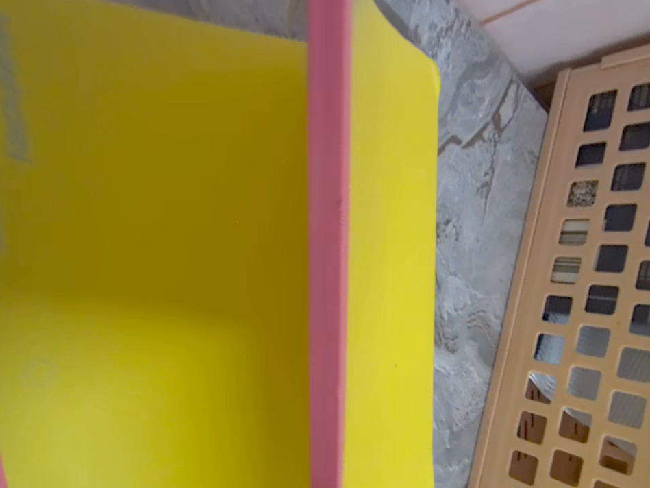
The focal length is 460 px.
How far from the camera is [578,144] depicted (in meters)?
0.269

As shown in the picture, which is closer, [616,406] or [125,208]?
[125,208]

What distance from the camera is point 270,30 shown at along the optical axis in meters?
0.163

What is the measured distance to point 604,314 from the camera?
0.231 m

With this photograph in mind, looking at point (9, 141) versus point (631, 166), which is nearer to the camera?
point (9, 141)

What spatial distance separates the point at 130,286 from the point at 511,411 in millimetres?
213

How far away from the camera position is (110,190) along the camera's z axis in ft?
0.401

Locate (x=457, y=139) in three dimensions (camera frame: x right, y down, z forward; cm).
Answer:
(6.4, -4.5, 23.1)

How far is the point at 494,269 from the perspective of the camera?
0.844ft

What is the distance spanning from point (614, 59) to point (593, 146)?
0.044 m

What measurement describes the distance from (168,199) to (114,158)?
0.016m

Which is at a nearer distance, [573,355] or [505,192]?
[573,355]

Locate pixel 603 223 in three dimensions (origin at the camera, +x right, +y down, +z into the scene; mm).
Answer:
(147, -9, 246)

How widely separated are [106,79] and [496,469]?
0.810 feet

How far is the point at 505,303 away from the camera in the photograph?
0.268m

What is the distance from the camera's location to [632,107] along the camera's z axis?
256 mm

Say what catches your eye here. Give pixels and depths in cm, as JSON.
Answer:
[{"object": "beige file organiser", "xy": [570, 392], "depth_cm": 23.0}]

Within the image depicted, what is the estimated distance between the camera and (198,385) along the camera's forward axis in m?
0.134
